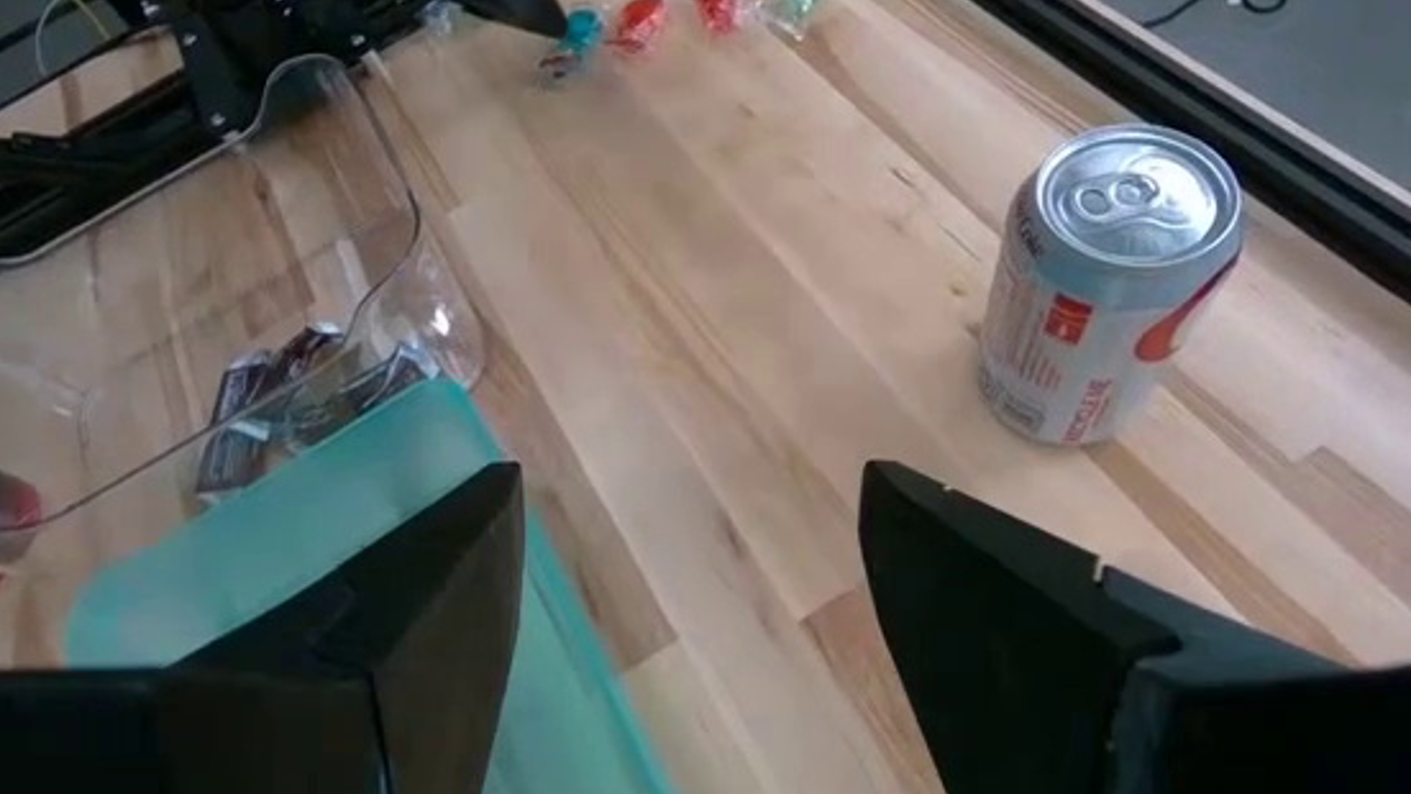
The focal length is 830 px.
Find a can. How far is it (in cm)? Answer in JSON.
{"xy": [1097, 277], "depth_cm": 24.4}
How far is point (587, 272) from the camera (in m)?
0.441
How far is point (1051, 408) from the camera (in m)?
0.310
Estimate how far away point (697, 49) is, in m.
0.502
